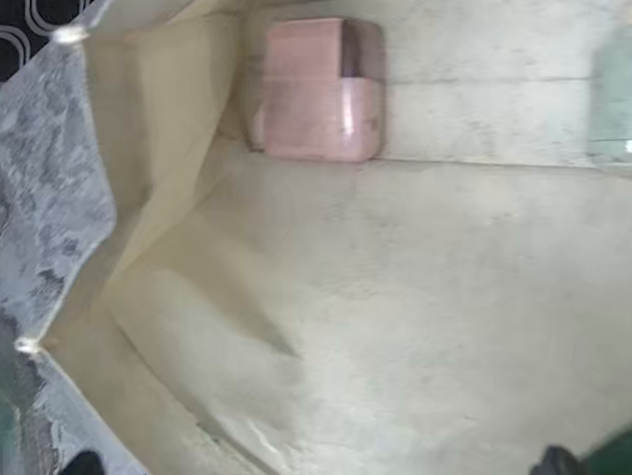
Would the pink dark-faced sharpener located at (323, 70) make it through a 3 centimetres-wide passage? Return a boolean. false
